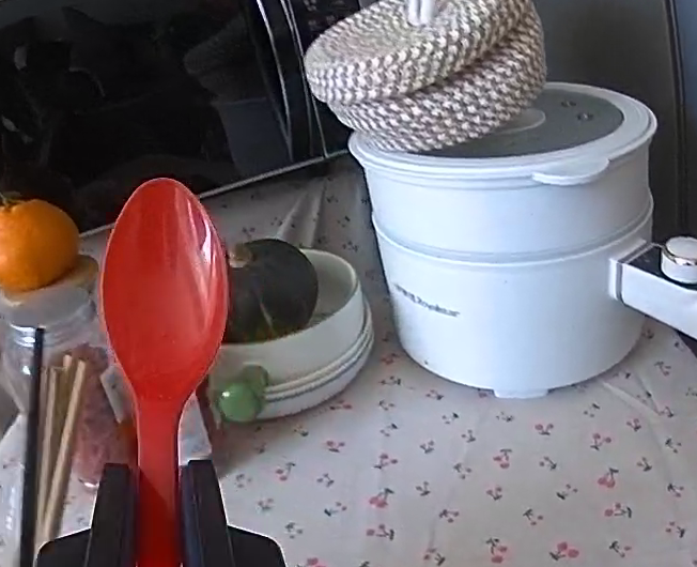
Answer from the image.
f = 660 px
Query: Depth-wise, which is further back, the red spoon at (166, 290) or the woven basket at (431, 55)?
Result: woven basket
Query: Depth-wise, which is further back, the white cooking pot at (511, 258) or the surface at (164, 347)?
Result: white cooking pot at (511, 258)
Query: Depth-wise, which is further back, the surface at (342, 166) or the surface at (690, 398)?
Result: surface at (342, 166)
Query: Depth-wise, which is further back, the surface at (569, 545) or the surface at (153, 61)?
Result: surface at (153, 61)
Query: Depth-wise, which is further back, the surface at (45, 458) or the surface at (213, 182)?
Result: surface at (213, 182)
Query: Measure the woven basket at (431, 55) to the surface at (45, 458), straight line. [mm] Number only.
Result: 297
Query: I need the actual distance from the surface at (153, 61) to the white cooking pot at (511, 258), not the on-screen one. [mm] Number only.
Result: 366
